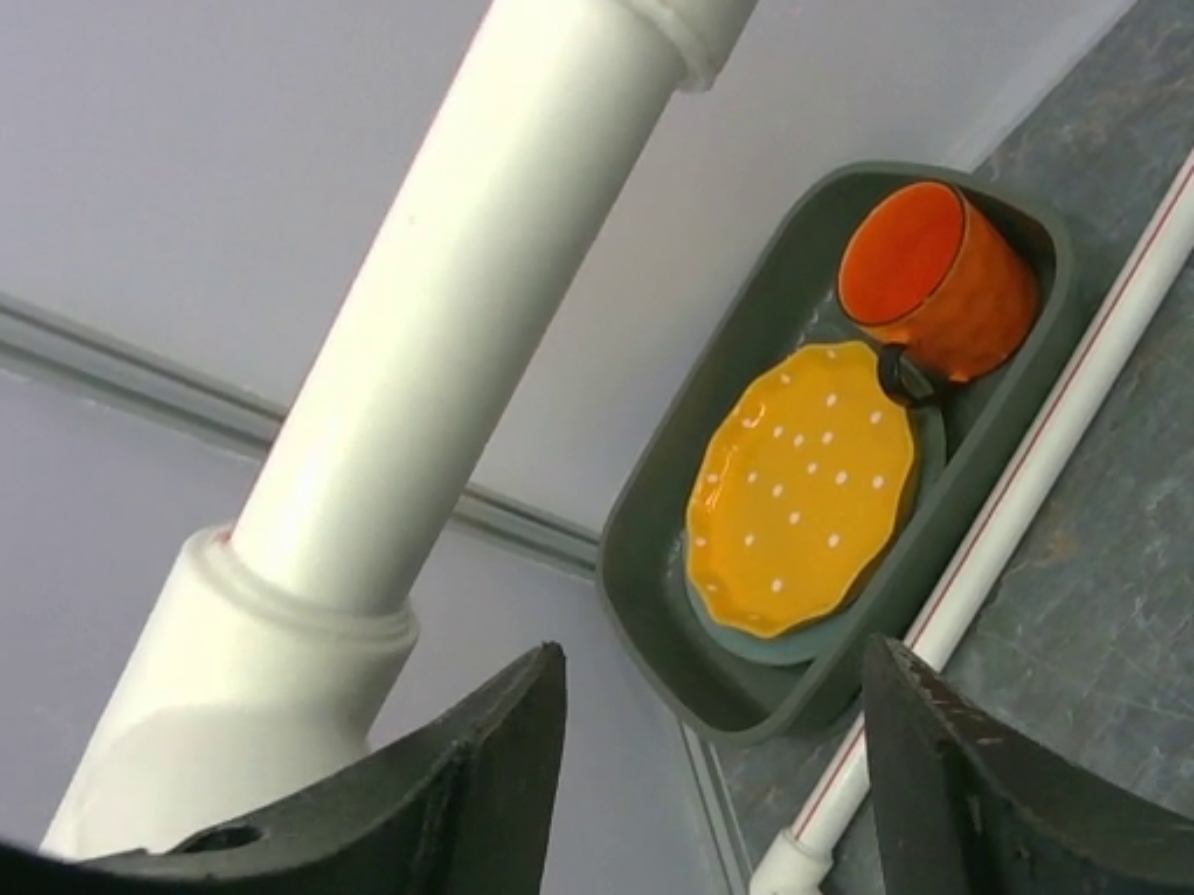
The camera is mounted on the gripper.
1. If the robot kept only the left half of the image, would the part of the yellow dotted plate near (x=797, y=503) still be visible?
No.
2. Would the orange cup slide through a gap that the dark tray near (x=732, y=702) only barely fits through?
Yes.
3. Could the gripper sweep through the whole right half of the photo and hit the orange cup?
Yes.
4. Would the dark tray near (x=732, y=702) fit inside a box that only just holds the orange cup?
No.
